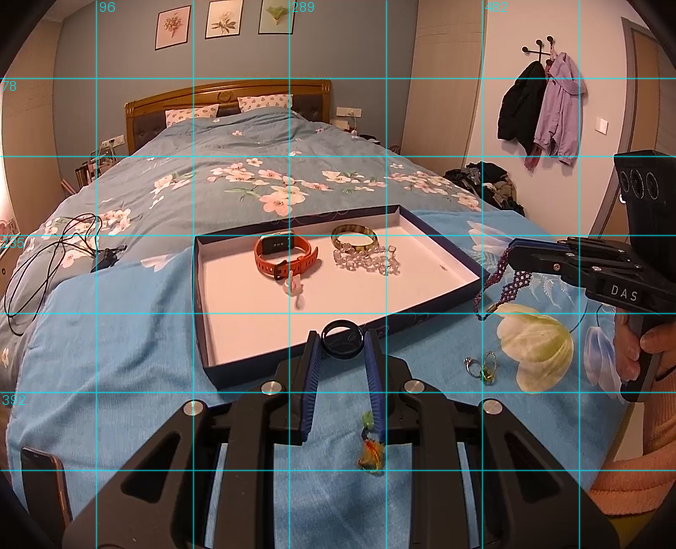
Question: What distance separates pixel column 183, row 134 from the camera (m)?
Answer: About 1.33 m.

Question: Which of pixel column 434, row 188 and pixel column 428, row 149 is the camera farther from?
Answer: Pixel column 428, row 149.

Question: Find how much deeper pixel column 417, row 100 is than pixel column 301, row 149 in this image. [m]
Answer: About 0.96 m.

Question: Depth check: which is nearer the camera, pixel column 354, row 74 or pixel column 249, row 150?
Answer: Pixel column 249, row 150.

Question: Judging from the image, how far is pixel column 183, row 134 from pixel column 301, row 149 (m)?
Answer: About 0.96 m.

